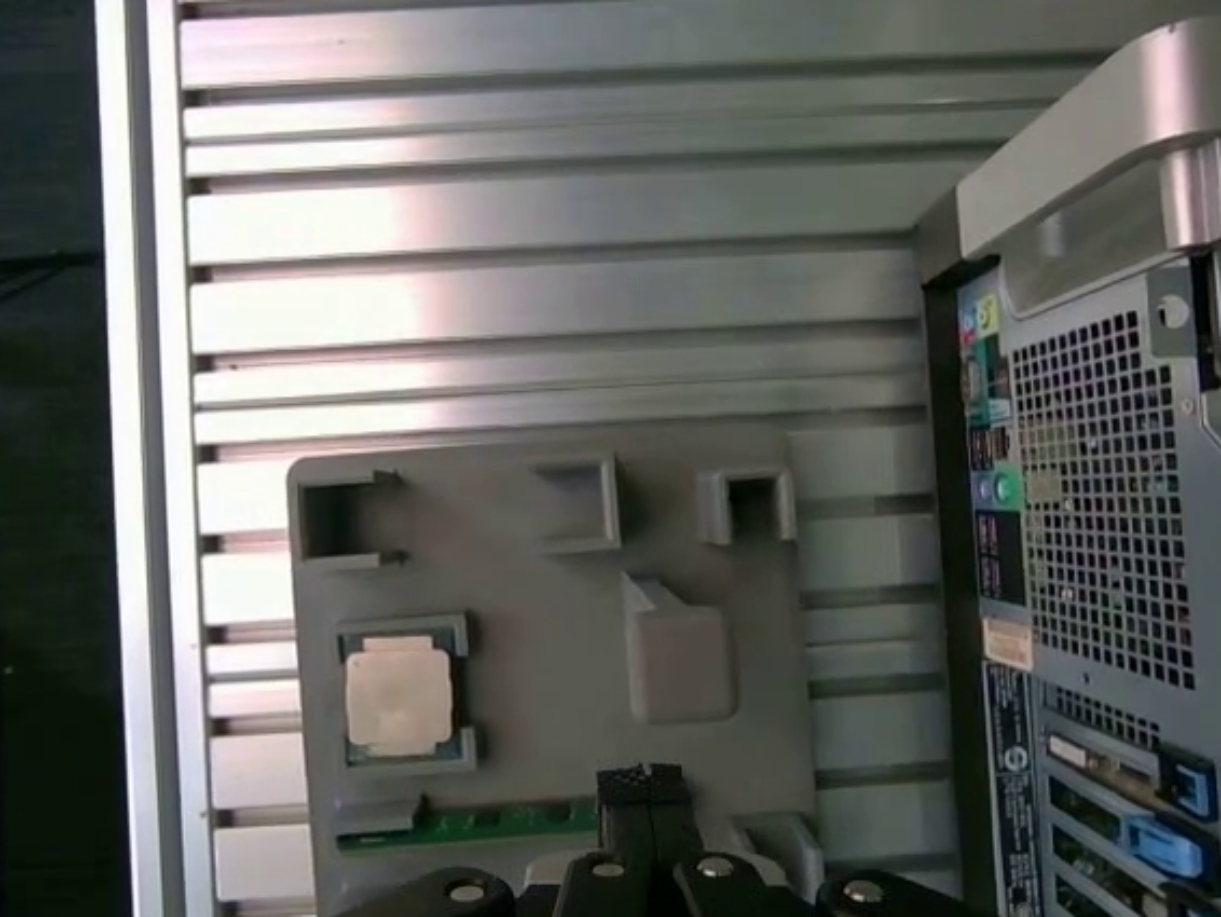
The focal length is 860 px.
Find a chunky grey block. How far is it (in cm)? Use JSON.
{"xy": [680, 663], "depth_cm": 23.1}
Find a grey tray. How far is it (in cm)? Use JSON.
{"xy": [533, 575], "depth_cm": 37.0}
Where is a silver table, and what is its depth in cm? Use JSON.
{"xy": [555, 165], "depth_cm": 38.3}
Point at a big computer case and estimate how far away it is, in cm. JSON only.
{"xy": [1114, 490], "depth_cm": 26.8}
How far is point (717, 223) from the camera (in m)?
0.383
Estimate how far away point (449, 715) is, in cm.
35.3
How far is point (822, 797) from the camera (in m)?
0.376
